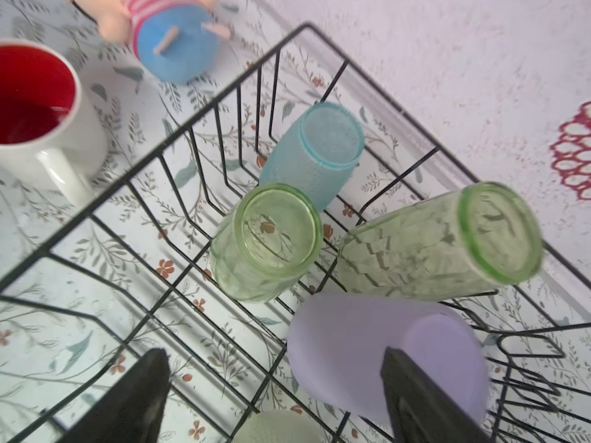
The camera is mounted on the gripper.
Input: Is the target, the lilac tumbler at pixel (x=363, y=348), left or right of where the fingers are? Answer in a sentence.
Output: Relative to the end effector, the lilac tumbler at pixel (x=363, y=348) falls on the right.
Input: fingertips to the lilac tumbler at pixel (x=363, y=348), forward component along the tool axis only in metres? Answer in a sentence.
Output: Only counting the approach direction, the lilac tumbler at pixel (x=363, y=348) is forward of the fingertip plane by 0.046 metres.
Input: Project the fingertip-to-pale green cup at pixel (x=273, y=438) vector onto the approach axis: how long is it in metres? Answer in a sentence.
Output: Looking down the gripper's axis, the fingertips are behind the pale green cup at pixel (x=273, y=438) by 0.044 metres.
Input: How far would my fingertips travel in a straight line to get to the light-blue cup at pixel (x=316, y=152) in metres? Answer in a sentence.
Output: From the fingertips, the distance to the light-blue cup at pixel (x=316, y=152) comes to 0.143 metres.
